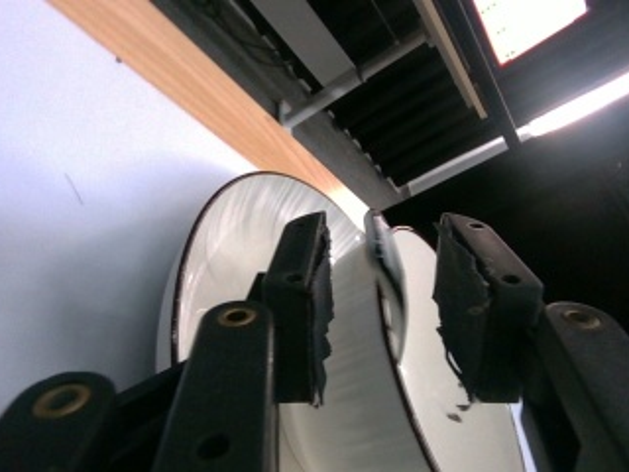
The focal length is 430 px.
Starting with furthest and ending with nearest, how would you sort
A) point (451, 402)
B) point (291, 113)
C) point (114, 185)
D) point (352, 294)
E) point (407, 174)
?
point (407, 174), point (291, 113), point (451, 402), point (114, 185), point (352, 294)

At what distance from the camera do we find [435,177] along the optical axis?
2.646m

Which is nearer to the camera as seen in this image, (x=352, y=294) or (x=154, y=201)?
(x=352, y=294)

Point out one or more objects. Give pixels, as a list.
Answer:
- spoon handle (380,246)

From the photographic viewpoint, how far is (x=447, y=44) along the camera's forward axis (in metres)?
1.097

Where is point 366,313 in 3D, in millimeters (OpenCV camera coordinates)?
(13, 18, 101)

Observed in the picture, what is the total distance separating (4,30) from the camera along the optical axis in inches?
5.79

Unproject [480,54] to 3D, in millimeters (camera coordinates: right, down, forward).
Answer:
(402, -439, 1001)

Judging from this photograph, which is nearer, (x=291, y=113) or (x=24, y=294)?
(x=24, y=294)

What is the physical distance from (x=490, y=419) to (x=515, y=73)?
7.782 feet

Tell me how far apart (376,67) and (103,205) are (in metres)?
1.571

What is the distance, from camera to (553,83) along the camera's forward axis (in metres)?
2.186

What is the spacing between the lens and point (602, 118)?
3.937 ft

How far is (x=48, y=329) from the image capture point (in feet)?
0.384

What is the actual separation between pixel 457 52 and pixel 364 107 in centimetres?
115.4

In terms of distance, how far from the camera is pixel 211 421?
0.051 metres

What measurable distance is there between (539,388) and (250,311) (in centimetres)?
5.0

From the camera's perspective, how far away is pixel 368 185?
7.761 feet
